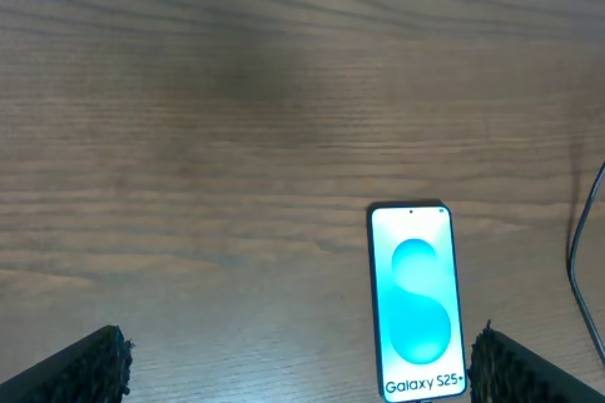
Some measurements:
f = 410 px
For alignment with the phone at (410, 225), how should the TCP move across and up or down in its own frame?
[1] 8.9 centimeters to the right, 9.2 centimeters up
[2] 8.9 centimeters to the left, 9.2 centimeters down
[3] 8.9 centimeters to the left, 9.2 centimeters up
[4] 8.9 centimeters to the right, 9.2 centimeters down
4
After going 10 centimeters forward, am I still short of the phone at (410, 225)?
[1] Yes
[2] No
1
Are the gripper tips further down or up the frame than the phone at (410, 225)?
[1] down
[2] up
1
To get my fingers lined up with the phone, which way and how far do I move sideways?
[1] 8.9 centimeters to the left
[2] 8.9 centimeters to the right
2
